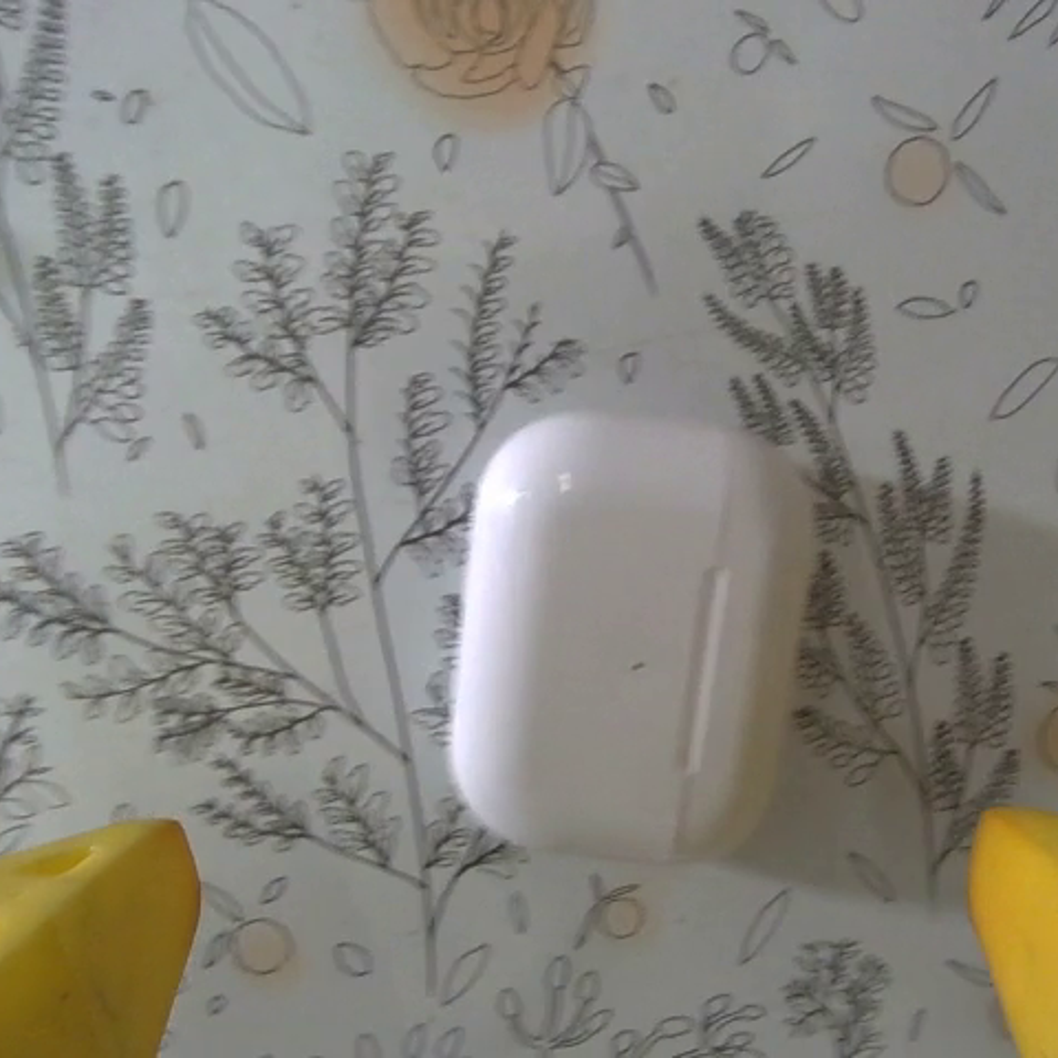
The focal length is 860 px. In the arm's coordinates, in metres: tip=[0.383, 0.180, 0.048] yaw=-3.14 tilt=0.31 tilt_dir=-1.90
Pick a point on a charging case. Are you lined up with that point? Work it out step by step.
Charging case: pixel (642, 545)
Spot straight below the gripper: (569, 795)
Offset right in the image ≈ 0.009 m
Offset up in the image ≈ 0.032 m
Image right, in the arm's axes = (cos(yaw), sin(yaw)) = (cos(-3.14), sin(-3.14)) = (-1.000, -0.002)
Image up, in the arm's axes = (-sin(yaw), cos(yaw)) = (0.002, -1.000)
Move = offset right · image right + offset up · image up = 0.009 · (-1.000, -0.002) + 0.032 · (0.002, -1.000) = (-0.009, -0.032) m
Target = tip + move = (0.383, 0.180) + (-0.009, -0.032) = (0.374, 0.148) m
Distance to move = √((-0.009)² + (-0.032)²) = 0.033 m
Lined up (within 0.02 m)? 0.033 ≥ 0.02, so no
